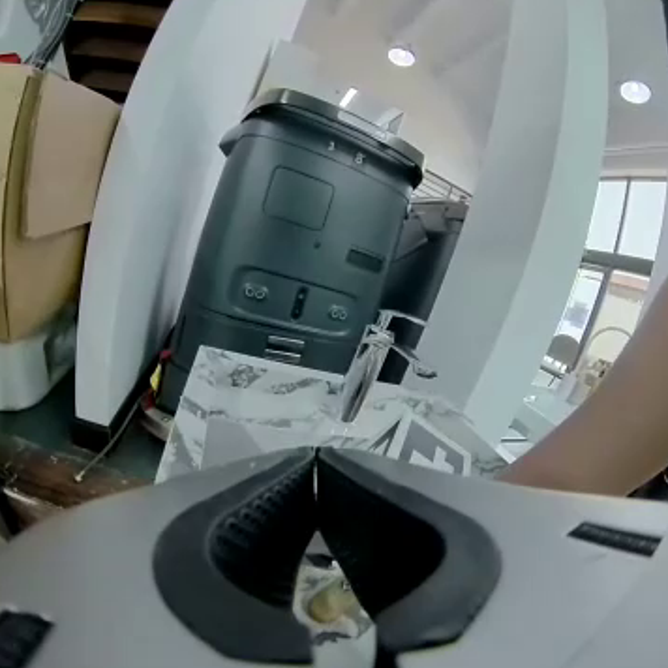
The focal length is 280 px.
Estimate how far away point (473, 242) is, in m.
0.644
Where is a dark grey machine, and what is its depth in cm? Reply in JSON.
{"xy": [304, 241], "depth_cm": 68.8}
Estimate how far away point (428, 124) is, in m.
4.335
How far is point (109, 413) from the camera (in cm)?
62.4
